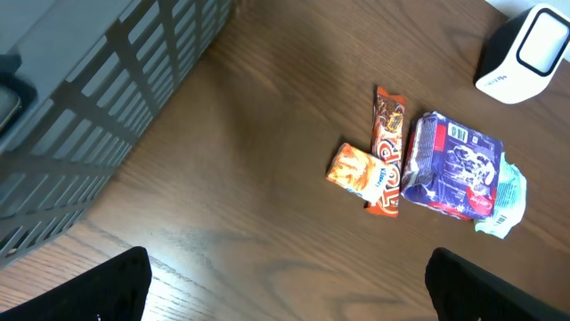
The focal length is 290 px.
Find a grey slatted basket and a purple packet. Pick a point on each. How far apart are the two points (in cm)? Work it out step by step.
Grey slatted basket: pixel (72, 143), depth ≈ 17.6 cm
Purple packet: pixel (450, 178), depth ≈ 37.5 cm
Gap across the image ≈ 34.7 cm
Depth gap = 37.5 - 17.6 = 19.9 cm
Total distance = √(gap across the image² + depth gap²) = √(34.7² + 19.9²) = 40.0 cm
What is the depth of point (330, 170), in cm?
37.7
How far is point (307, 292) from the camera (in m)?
0.37
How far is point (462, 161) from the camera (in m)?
0.38
